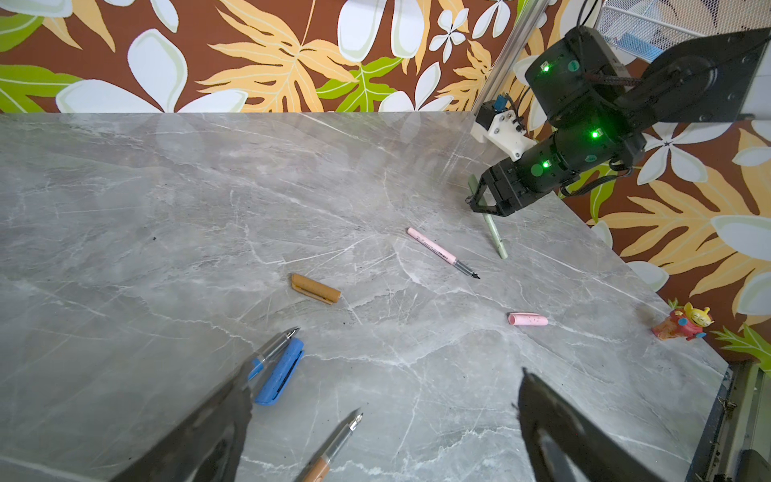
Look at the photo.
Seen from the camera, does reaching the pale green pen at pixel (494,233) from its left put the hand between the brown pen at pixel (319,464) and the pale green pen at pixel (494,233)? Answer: Yes
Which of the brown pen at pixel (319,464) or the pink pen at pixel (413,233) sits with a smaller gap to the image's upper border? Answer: The pink pen
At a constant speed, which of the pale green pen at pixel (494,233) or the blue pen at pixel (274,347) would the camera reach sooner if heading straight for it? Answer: The blue pen
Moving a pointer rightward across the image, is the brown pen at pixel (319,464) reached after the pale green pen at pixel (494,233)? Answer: No
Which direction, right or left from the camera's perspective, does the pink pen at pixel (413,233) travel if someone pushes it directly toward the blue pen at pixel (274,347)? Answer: Left
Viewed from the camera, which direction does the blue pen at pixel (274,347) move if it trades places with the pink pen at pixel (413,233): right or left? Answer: Right
